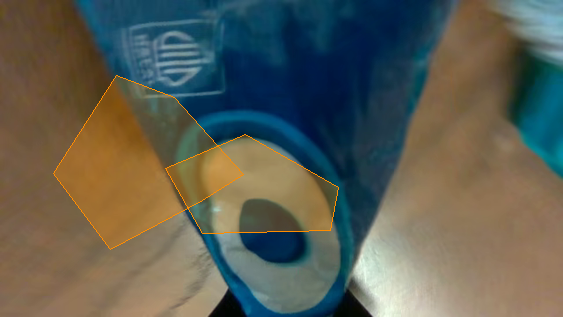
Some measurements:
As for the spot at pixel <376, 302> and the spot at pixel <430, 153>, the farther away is the spot at pixel <376, 302>.
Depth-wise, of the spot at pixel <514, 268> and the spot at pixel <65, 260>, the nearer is the spot at pixel <65, 260>.
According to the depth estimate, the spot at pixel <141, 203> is 102 millimeters from the camera.
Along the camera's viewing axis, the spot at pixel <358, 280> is 133 millimeters out.
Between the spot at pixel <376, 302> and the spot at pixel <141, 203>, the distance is 119 millimeters.
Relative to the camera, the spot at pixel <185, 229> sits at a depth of 109 millimeters.
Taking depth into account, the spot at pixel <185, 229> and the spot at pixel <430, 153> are 99 millimeters apart.
